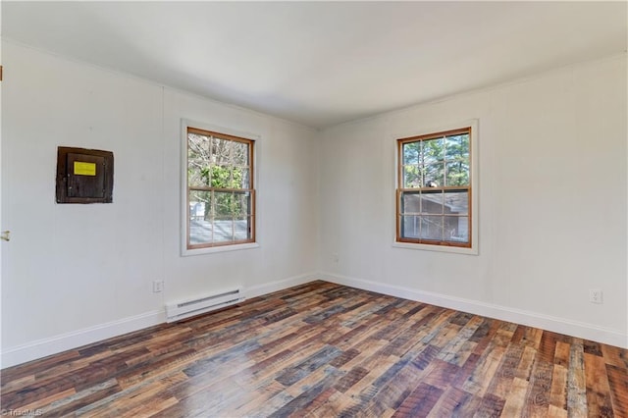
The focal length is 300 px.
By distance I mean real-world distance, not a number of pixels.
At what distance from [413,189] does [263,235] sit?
2176 millimetres

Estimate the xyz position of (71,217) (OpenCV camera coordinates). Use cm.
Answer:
(-217, 7, 268)

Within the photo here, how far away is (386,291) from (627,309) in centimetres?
237

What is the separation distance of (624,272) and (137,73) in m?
4.89

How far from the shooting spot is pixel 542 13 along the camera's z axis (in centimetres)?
206

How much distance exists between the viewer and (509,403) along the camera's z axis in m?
1.90

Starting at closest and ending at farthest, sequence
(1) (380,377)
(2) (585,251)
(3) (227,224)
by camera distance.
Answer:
(1) (380,377) < (2) (585,251) < (3) (227,224)

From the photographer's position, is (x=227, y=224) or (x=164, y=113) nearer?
(x=164, y=113)

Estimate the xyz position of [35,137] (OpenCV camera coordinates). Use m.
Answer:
(-2.32, -0.59, 2.50)

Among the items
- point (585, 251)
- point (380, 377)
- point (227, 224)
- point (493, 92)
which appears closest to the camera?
point (380, 377)

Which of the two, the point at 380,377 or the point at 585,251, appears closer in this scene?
the point at 380,377

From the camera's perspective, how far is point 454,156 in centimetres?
371

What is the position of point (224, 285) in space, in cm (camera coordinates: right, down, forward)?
(-114, 96, 381)

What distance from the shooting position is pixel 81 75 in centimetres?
274

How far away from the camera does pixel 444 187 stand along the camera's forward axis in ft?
12.4

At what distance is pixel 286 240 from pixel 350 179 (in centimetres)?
139

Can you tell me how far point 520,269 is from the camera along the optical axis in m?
3.18

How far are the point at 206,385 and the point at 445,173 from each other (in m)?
3.38

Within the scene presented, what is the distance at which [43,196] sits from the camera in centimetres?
254

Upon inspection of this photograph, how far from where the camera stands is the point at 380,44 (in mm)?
2463

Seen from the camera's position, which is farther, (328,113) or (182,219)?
(328,113)

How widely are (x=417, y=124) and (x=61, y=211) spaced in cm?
398

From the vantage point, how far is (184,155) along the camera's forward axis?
11.3 ft
